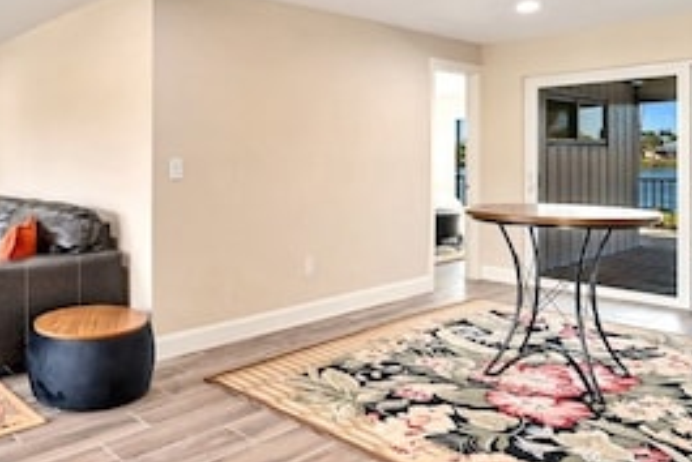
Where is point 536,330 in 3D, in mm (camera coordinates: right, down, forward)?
(1208, 644, 4822)

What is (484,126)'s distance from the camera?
669 centimetres

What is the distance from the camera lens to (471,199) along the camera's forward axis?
22.0 feet

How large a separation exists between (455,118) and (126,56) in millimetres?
6847

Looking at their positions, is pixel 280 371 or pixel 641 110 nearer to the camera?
pixel 280 371

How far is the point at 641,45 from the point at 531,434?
4.04 meters

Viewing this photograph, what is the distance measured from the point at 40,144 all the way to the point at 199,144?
5.73 ft

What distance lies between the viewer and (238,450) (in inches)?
105

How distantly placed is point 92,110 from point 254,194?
4.37ft

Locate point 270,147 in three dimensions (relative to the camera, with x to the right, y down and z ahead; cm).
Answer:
(-60, -63, 429)

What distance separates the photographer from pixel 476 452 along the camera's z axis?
290 centimetres

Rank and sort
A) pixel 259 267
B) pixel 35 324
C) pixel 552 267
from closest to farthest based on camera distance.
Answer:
1. pixel 35 324
2. pixel 259 267
3. pixel 552 267

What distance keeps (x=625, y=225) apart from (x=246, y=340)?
2.31 m

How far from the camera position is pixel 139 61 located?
348cm

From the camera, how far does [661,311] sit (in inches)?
227

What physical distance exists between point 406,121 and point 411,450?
3.36 metres

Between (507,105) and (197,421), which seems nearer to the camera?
(197,421)

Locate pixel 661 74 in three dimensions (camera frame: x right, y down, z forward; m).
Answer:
(2.51, -1.40, 5.80)

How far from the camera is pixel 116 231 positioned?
376cm

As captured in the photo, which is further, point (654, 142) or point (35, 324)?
point (654, 142)

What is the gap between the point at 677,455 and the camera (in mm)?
3092

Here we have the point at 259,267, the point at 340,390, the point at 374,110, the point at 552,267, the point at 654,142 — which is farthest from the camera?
the point at 552,267

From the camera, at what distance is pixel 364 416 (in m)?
3.12
